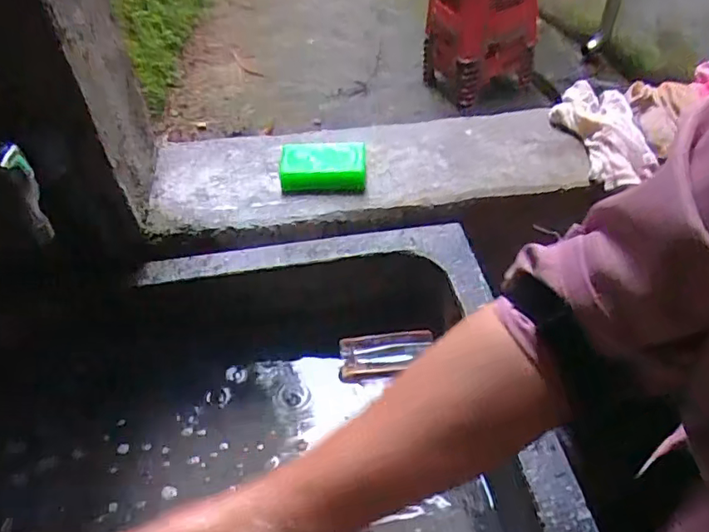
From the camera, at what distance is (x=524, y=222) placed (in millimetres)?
691

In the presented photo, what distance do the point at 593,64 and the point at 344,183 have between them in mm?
2278

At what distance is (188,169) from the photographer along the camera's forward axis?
716 millimetres

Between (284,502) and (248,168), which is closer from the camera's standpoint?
(284,502)

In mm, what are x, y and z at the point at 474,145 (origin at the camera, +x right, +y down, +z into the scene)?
(164, -166, 744)

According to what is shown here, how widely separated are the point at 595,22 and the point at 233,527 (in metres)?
2.80

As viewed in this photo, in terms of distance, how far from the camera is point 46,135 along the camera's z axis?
1.646 ft

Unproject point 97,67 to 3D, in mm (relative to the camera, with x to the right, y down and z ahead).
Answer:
(-261, -202, 551)

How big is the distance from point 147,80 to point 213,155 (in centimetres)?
216.8

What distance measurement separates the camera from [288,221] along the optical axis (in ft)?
2.16

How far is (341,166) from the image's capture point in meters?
0.68

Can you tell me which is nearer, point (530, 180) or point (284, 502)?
point (284, 502)

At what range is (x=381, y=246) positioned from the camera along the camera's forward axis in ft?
2.10

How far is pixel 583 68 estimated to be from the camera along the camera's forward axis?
248.8 centimetres

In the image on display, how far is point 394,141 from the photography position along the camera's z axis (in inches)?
29.57

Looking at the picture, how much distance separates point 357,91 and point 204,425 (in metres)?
2.32

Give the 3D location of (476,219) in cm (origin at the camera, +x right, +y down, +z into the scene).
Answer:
(15.3, -5.9, 68.0)

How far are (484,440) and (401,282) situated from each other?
0.39 meters

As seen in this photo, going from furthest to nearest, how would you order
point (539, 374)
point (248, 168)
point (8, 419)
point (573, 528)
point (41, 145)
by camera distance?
point (248, 168)
point (8, 419)
point (41, 145)
point (573, 528)
point (539, 374)

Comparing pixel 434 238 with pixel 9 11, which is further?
pixel 434 238

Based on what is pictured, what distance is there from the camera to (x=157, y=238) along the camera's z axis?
0.64 metres

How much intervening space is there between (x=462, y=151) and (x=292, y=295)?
300mm

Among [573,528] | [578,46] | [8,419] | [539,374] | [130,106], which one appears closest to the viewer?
[539,374]
